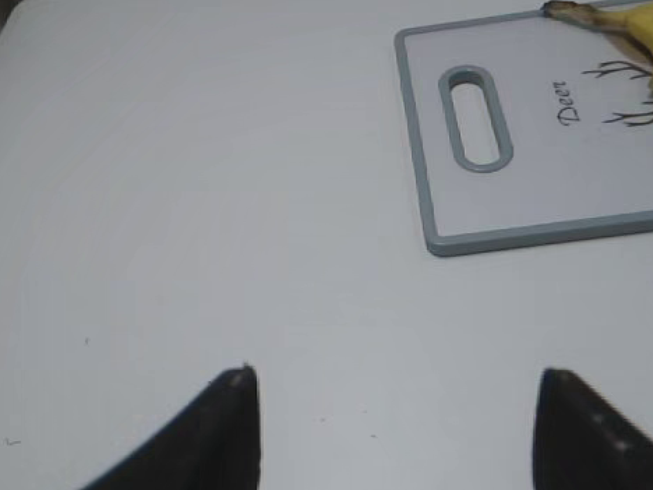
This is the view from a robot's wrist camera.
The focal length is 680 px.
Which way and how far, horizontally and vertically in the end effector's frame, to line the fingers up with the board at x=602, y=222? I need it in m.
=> 0.131 m to the right, 0.066 m down.
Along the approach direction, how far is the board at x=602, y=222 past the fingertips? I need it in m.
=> ~0.295 m.
